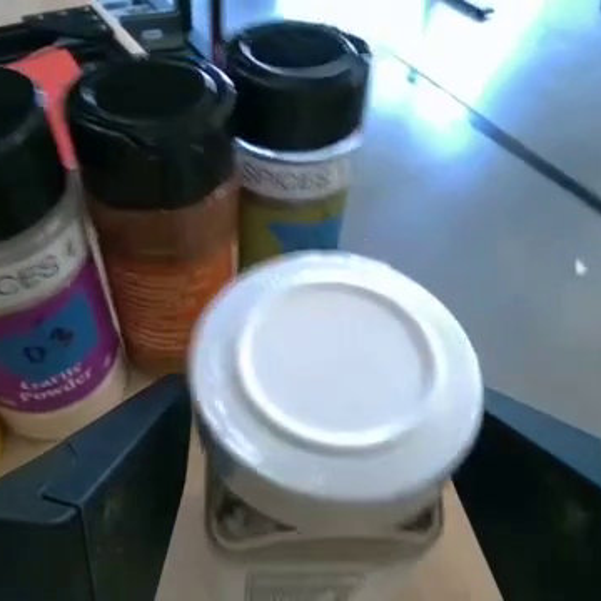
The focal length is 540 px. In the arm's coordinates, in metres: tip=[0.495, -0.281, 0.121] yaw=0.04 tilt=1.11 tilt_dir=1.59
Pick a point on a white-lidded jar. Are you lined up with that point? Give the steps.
White-lidded jar: pixel (333, 409)
Spot straight below the gripper: (319, 396)
Offset right in the image ≈ -0.003 m
Offset up in the image ≈ -0.020 m
Image right, in the arm's axes = (cos(yaw), sin(yaw)) = (cos(0.04), sin(0.04)) = (0.999, 0.040)
Image up, in the arm's axes = (-sin(yaw), cos(yaw)) = (-0.040, 0.999)
Move = offset right * image right + offset up * image up = -0.003 * (0.999, 0.040) + (-0.020) * (-0.040, 0.999) = (-0.002, -0.020) m
New position = tip + move = (0.495, -0.281) + (-0.002, -0.020) = (0.493, -0.301) m
Length of the move = sqrt((-0.002)^2 + (-0.020)^2) = 0.02010 m
Lined up (within 0.02 m)? 0.02010 >= 0.02, so no
